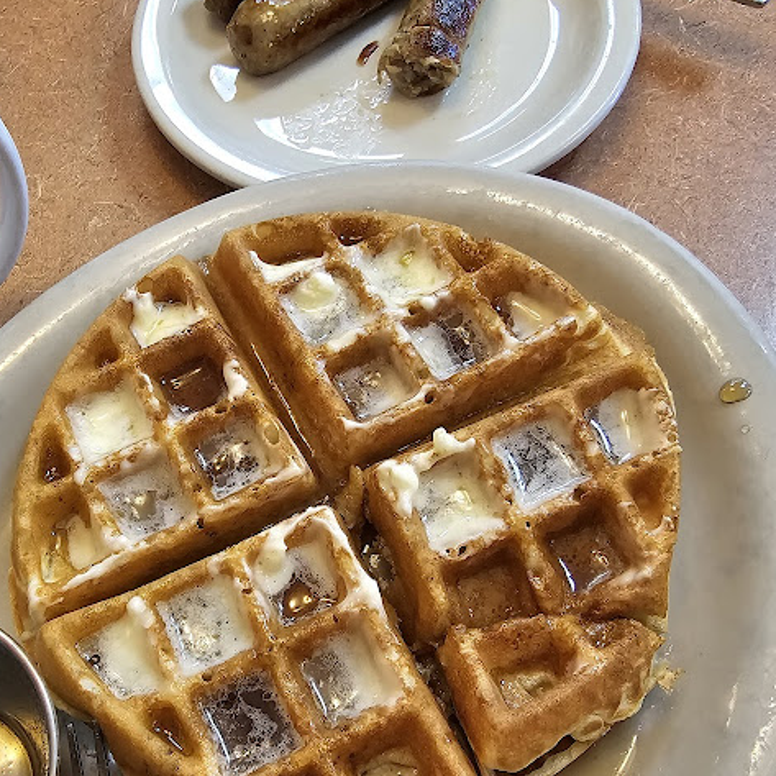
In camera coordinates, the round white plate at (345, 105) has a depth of 52 centimetres.
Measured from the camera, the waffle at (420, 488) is 41 centimetres away.
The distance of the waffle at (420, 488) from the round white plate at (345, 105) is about 16 centimetres.
